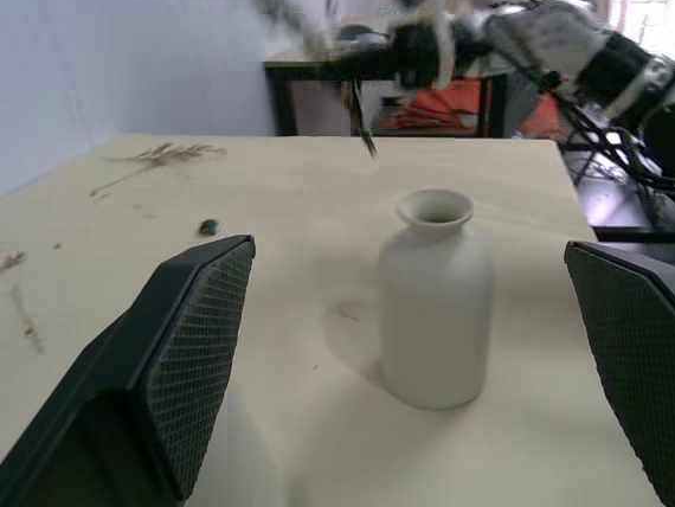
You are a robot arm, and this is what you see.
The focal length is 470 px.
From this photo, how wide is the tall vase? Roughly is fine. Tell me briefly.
65 millimeters wide.
